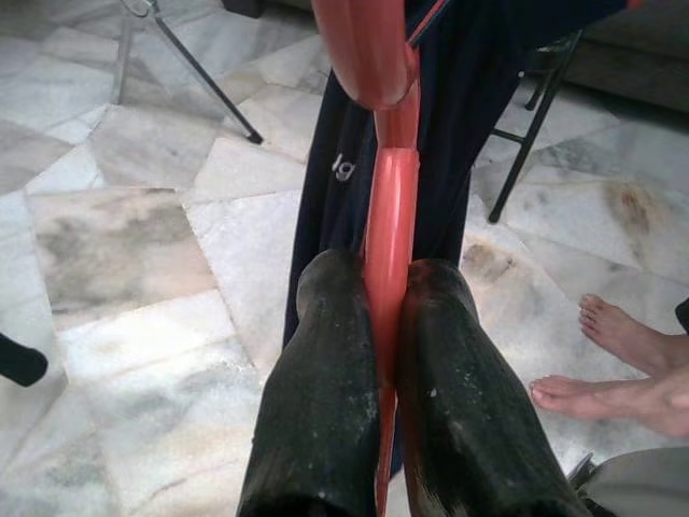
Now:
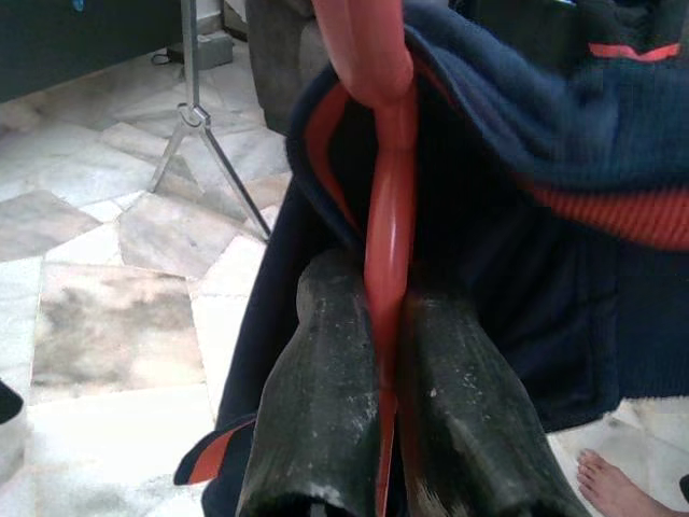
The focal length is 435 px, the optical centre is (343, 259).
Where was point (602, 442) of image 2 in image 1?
[602, 286]
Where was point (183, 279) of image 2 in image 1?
[172, 191]
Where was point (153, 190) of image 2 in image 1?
[117, 101]
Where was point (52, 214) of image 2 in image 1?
[18, 144]
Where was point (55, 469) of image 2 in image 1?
[97, 381]
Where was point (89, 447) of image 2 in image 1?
[123, 360]
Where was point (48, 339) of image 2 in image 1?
[56, 270]
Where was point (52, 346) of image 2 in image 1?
[61, 276]
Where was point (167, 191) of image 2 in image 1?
[133, 100]
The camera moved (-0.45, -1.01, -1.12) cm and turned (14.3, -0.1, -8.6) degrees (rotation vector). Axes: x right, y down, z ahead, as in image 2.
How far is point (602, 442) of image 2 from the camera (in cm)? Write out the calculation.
In image 1: (602, 286)
Lens distortion: small
Corrected for the turn = (602, 286) rotated by (-14.3, 0.1, 8.6) degrees = (603, 441)
Parallax in x = 603 - 602 = 1 px, too small to triangulate
Depth: about 85.9 cm
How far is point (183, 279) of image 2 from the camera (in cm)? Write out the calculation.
In image 1: (172, 191)
Lens distortion: small
Corrected for the turn = (172, 191) rotated by (-14.3, 0.1, 8.6) degrees = (179, 275)
Parallax in x = 179 - 183 = -4 px, too small to triangulate
Depth: about 97.2 cm
